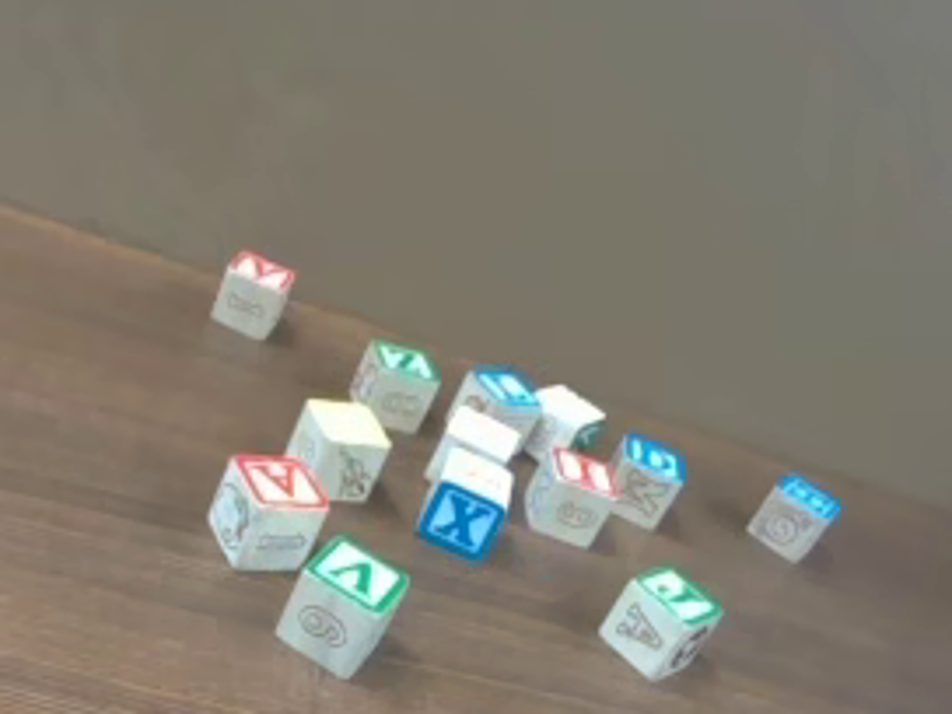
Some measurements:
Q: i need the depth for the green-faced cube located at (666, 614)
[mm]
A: 440 millimetres
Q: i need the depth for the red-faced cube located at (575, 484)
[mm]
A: 500 millimetres
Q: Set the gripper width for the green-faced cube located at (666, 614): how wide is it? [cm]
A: 3.7 centimetres
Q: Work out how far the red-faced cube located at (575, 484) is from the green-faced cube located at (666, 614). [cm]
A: 8.0 centimetres
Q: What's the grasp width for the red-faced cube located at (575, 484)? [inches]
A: 1.5 inches
